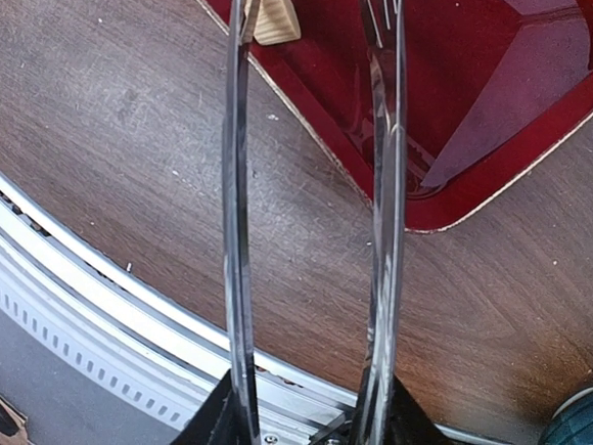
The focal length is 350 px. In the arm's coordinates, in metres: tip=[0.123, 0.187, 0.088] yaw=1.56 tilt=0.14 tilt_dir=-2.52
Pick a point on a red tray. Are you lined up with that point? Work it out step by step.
Red tray: pixel (517, 36)
Going straight down, the gripper lands at: (322, 259)
Offset right in the picture ≈ 0.092 m
Offset up in the picture ≈ 0.110 m
Picture right, in the arm's axes = (cos(yaw), sin(yaw)) = (cos(1.56), sin(1.56)) = (0.011, 1.000)
Picture up, in the arm's axes = (-sin(yaw), cos(yaw)) = (-1.000, 0.011)
Move = offset right × picture right + offset up × picture up = 0.092 × (0.011, 1.000) + 0.110 × (-1.000, 0.011) = (-0.109, 0.093) m
New position = tip + move = (0.123, 0.187) + (-0.109, 0.093) = (0.014, 0.280) m
Length of the move = √((-0.109)² + 0.093²) = 0.143 m
Lined up (within 0.02 m)? 0.143 ≥ 0.02, so no
